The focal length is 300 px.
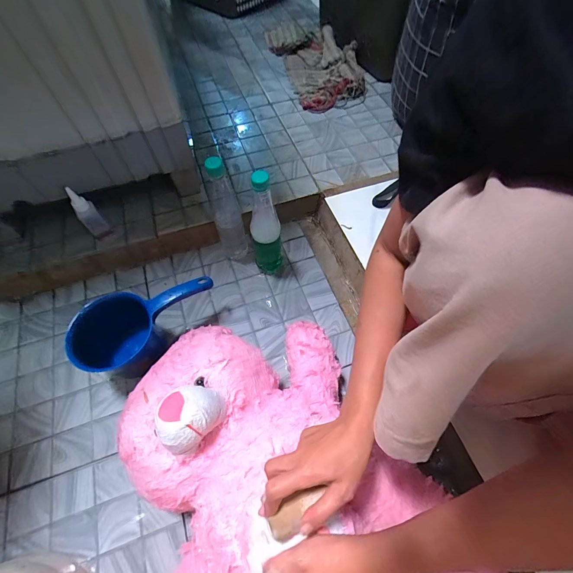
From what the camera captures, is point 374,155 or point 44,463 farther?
point 374,155

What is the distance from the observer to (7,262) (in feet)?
2.160

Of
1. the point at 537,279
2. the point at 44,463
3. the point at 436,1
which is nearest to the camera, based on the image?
the point at 537,279

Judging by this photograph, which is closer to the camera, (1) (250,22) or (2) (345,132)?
(2) (345,132)

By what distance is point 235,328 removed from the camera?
63.3 cm

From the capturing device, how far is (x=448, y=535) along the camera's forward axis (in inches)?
10.57

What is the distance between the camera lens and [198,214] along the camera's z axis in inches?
27.40

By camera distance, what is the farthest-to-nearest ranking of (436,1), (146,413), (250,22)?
(250,22)
(436,1)
(146,413)

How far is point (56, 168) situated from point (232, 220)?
343 millimetres

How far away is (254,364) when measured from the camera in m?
0.495

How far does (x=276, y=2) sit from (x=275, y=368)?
1.546 meters

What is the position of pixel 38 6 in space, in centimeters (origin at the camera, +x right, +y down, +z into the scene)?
(-33.1, -37.4, 39.6)

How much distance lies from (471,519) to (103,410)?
23.22 inches

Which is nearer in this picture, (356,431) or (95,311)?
(356,431)

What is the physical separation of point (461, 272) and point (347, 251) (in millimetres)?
478

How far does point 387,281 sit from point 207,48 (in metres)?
1.347

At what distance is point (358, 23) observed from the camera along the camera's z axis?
37.95 inches

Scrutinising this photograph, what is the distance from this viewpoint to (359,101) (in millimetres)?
898

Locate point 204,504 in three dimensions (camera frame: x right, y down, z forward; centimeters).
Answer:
(-11.0, 29.5, 40.1)

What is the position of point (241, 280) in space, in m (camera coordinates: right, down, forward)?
(-0.105, -0.014, 0.692)

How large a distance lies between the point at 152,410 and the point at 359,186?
25.56 inches

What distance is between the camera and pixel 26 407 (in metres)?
0.562

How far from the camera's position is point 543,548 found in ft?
0.770
